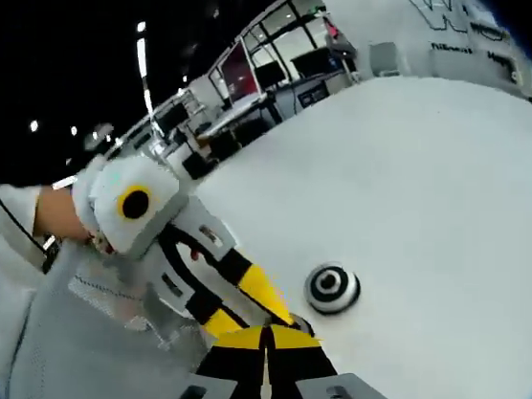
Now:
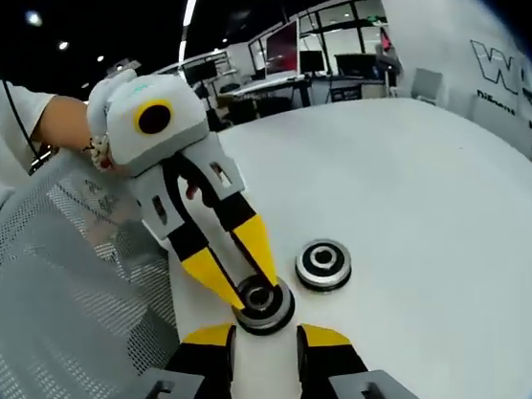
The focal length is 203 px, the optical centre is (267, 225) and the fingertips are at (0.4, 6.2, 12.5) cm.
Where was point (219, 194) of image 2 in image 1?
[215, 255]
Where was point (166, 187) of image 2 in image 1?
[168, 261]
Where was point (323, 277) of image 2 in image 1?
[334, 301]
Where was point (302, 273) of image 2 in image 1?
[314, 302]
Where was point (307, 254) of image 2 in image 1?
[313, 283]
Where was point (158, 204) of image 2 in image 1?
[167, 280]
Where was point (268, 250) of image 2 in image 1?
[273, 293]
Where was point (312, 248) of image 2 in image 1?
[316, 276]
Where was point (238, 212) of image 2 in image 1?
[237, 268]
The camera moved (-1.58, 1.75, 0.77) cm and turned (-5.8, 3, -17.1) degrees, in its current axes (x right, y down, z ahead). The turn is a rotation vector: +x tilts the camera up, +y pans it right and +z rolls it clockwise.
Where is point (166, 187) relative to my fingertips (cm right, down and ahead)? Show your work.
Same point in image 1: (168, 261)
Lens distortion: too large to triangulate
Depth by eye ≈ 13.4 cm
Right of the camera ≈ -7.4 cm
Down from the camera ≈ -2.8 cm
Offset = (right, down, depth) − fingertips = (-7.4, -2.8, 13.4) − (0.4, 6.2, 12.5) = (-7.8, -9.0, 0.9) cm
Between the fingers? no
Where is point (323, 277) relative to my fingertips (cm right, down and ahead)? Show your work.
Same point in image 1: (334, 301)
Lens distortion: small
Without the rotation = (334, 301) rotated by (5.8, -3, 17.1) degrees = (299, 292)
Shift in x = 299 − 323 = -24 px
Pixels from centre = 299 − 267 = 32 px
Depth = (focal length × move right − pixels from centre × move ahead) / shift = (203 × (-1.58) − 32 × 0.77) / (-24) = (-320.74 − 24.64) / (-24) = -345.38 / (-24) = 14.4 cm
Right of the camera ≈ 4.2 cm
Down from the camera ≈ 3.9 cm
Offset = (right, down, depth) − fingertips = (4.2, 3.9, 14.4) − (0.4, 6.2, 12.5) = (3.8, -2.3, 1.9) cm
Between the fingers? no
